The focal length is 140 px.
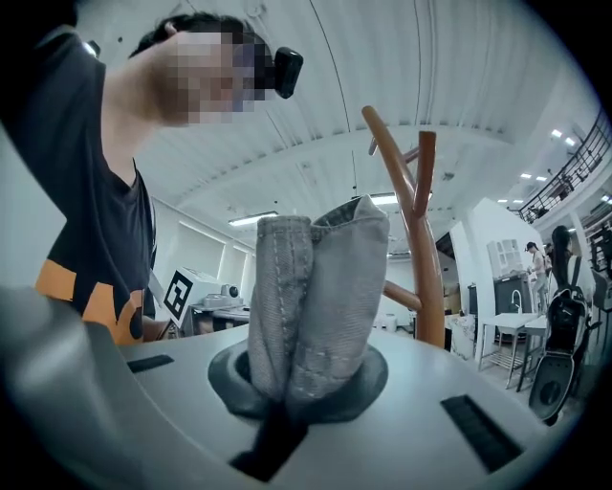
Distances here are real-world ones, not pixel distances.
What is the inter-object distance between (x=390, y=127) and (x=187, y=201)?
3.44m

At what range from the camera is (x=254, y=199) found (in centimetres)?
268.8

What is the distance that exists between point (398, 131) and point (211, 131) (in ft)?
7.08

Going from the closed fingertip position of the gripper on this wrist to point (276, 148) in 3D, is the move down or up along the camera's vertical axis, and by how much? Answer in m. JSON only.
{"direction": "up", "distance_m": 1.242}

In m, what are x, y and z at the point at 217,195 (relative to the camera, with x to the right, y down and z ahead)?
(-1.683, -0.913, 2.535)

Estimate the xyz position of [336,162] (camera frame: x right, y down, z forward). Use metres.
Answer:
(0.448, -1.090, 1.802)

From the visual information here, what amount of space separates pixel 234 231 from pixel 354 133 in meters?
3.65

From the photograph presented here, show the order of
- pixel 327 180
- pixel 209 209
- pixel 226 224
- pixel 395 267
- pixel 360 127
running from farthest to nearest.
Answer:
pixel 395 267, pixel 226 224, pixel 209 209, pixel 327 180, pixel 360 127

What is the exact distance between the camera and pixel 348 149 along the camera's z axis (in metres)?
1.50

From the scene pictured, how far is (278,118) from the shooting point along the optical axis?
125.3 cm

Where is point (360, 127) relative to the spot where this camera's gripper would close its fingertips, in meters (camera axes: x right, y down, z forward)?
(0.637, -1.324, 1.195)

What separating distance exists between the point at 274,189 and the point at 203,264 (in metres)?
2.59

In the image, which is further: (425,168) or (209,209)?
(209,209)

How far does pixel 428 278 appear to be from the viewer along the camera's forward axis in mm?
137

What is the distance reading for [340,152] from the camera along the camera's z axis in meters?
1.54

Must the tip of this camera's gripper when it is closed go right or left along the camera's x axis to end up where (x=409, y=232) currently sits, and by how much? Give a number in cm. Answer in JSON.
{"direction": "right", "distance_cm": 15.2}

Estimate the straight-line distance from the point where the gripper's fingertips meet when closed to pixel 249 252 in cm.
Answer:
423.2

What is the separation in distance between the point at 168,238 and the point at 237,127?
2665 mm

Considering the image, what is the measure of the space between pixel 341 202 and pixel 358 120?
1.55m

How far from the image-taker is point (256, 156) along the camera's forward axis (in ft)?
5.72

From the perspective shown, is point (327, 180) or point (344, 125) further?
point (327, 180)

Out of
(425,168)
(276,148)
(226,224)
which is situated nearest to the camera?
(425,168)

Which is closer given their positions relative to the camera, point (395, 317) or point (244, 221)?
point (244, 221)

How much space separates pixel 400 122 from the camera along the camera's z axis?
1.14 metres

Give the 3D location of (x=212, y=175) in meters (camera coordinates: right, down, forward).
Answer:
(-1.491, -1.097, 2.039)

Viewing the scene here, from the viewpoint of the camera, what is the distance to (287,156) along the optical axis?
1.63 meters

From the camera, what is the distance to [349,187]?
2.25 m
